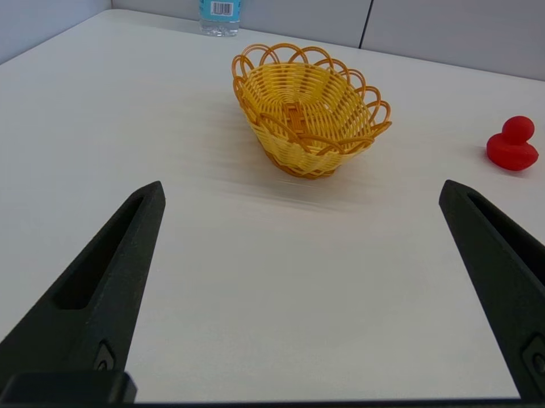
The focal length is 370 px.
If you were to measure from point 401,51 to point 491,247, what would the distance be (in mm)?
587

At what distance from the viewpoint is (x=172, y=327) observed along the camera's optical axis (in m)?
0.186

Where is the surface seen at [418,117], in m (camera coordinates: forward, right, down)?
(0.422, 0.169, -0.101)

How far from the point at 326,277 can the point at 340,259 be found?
0.063ft

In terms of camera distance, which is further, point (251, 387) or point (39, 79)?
point (39, 79)

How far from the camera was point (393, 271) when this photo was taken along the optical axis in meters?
0.234

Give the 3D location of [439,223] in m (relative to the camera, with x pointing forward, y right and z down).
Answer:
(0.278, 0.129, 0.015)

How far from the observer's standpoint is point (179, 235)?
0.236 meters

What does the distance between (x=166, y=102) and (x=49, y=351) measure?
340 mm

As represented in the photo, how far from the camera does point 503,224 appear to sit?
9.5 cm

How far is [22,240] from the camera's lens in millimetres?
217

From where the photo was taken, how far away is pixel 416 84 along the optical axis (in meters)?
0.505

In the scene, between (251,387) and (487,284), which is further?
(251,387)

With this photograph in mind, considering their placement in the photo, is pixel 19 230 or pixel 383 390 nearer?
pixel 383 390

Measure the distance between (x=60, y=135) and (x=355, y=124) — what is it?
249 millimetres

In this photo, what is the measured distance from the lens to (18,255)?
20.9 cm

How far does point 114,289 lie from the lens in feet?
0.263

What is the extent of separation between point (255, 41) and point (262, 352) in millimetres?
494

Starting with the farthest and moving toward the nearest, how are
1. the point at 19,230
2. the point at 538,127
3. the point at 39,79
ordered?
the point at 538,127 → the point at 39,79 → the point at 19,230

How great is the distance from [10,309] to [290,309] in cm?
14.3

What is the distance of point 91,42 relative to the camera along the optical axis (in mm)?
468

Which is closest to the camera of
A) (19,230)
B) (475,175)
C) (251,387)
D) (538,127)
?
(251,387)

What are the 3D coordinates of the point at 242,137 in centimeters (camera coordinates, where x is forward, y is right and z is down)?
(33.7, -2.7, -6.0)
